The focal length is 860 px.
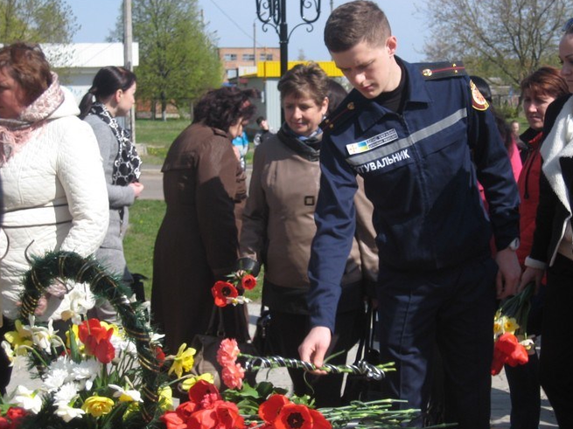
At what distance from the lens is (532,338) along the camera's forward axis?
3868 millimetres

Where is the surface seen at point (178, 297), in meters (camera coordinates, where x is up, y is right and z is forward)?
(-0.47, -0.61, 4.91)

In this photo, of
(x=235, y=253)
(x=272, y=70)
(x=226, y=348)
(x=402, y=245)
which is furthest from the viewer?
(x=272, y=70)

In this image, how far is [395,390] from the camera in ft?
10.3

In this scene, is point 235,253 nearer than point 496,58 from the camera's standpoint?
Yes

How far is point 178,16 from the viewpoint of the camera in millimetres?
63140

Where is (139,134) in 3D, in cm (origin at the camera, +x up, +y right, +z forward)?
(388, -708, 4169)

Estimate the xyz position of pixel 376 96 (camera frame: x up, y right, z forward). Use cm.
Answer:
(43, 33, 314)

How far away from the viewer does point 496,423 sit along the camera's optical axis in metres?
4.91

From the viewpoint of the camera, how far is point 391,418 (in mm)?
2520

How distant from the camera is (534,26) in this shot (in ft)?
90.6

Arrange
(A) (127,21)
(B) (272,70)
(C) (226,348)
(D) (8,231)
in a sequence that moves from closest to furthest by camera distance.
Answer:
(C) (226,348), (D) (8,231), (A) (127,21), (B) (272,70)

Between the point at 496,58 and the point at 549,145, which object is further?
the point at 496,58

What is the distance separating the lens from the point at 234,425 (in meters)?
2.26

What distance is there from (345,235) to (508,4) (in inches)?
1044

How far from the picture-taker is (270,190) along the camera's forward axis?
430cm

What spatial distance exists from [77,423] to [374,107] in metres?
1.51

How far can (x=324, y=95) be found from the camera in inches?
169

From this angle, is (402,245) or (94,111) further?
(94,111)

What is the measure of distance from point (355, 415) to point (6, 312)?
76.3 inches

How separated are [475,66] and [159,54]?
35.8 m

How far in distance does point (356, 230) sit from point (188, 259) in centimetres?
112

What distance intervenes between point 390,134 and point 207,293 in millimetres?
2137
